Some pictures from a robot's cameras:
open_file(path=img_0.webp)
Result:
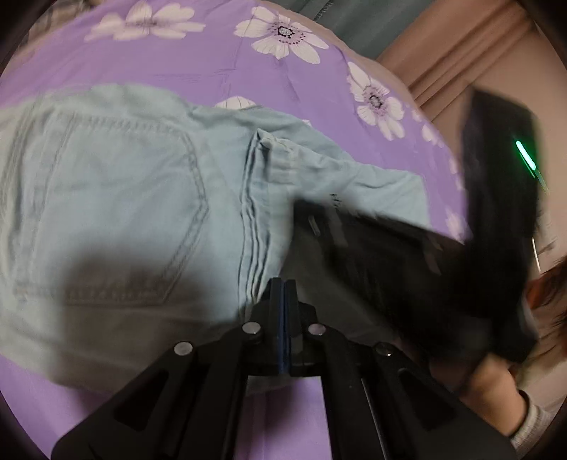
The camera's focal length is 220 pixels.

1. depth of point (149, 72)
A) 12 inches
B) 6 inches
B) 6 inches
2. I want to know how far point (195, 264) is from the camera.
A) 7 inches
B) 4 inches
B) 4 inches
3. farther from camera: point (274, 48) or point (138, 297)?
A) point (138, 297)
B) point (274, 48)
B) point (274, 48)
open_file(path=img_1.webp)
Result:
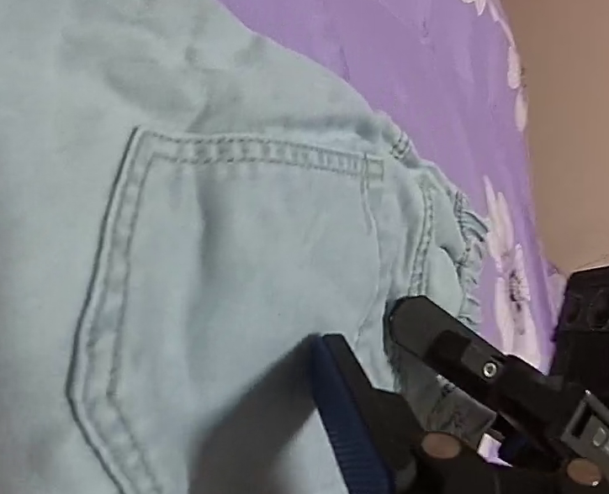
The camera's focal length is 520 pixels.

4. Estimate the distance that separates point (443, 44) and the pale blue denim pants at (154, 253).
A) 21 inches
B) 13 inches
A) 21 inches
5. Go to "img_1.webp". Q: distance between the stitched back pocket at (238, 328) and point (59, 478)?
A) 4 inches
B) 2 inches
B) 2 inches
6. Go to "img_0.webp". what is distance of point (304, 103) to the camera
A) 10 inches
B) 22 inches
A) 10 inches
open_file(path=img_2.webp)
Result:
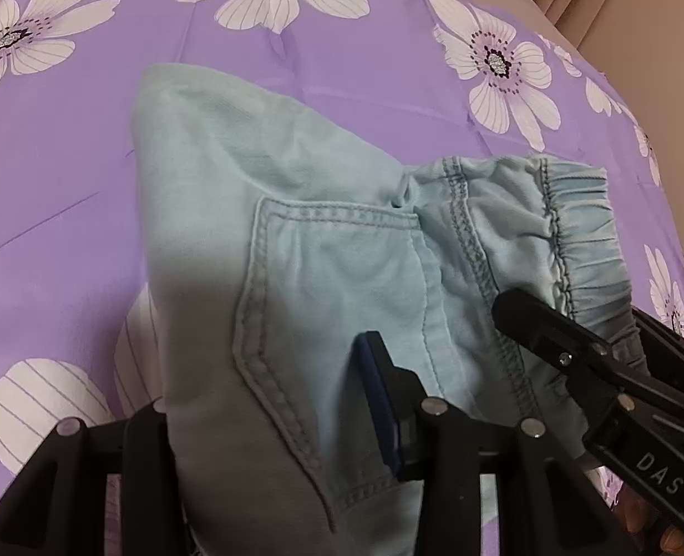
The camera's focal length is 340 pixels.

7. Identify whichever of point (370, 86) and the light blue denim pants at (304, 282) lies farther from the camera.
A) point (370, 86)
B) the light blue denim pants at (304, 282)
A) point (370, 86)
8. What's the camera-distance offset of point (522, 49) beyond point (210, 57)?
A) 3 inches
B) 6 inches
B) 6 inches
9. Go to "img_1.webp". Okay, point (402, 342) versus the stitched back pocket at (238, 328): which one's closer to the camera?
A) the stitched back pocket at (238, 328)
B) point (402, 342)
A) the stitched back pocket at (238, 328)
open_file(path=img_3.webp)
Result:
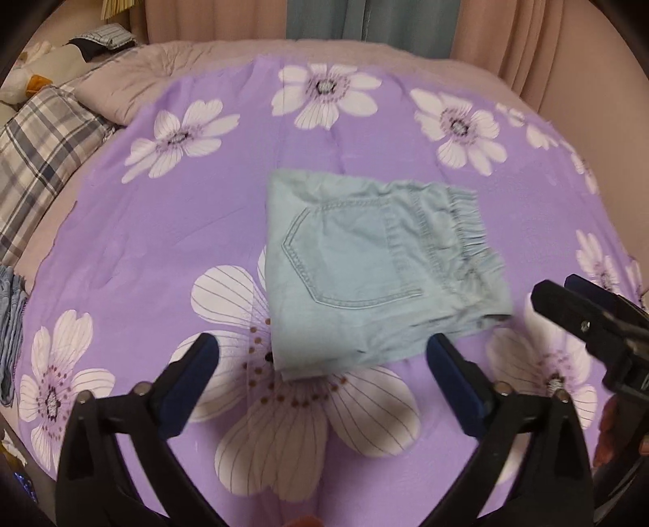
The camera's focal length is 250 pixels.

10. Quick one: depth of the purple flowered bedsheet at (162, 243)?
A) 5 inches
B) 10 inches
B) 10 inches
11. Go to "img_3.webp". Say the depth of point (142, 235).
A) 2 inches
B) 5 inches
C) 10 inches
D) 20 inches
C) 10 inches
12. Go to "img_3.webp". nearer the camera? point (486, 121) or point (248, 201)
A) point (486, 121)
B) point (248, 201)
B) point (248, 201)
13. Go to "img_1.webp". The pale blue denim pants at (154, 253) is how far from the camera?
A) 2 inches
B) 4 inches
B) 4 inches
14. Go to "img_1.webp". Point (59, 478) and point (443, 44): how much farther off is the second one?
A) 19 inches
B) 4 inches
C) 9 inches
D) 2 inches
A) 19 inches
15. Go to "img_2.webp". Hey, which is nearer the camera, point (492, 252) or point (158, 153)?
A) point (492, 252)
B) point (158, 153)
B) point (158, 153)
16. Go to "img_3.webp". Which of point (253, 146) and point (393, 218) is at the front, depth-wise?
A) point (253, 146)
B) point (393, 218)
B) point (393, 218)
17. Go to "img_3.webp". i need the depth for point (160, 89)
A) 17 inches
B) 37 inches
A) 17 inches
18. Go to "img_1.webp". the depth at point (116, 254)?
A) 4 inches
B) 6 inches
A) 4 inches
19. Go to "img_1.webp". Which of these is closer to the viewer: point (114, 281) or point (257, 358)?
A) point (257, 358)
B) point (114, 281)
B) point (114, 281)
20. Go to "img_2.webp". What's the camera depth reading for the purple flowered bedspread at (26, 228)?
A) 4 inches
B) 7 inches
A) 4 inches
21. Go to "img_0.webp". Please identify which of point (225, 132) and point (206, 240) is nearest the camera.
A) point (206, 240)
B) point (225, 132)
A) point (206, 240)
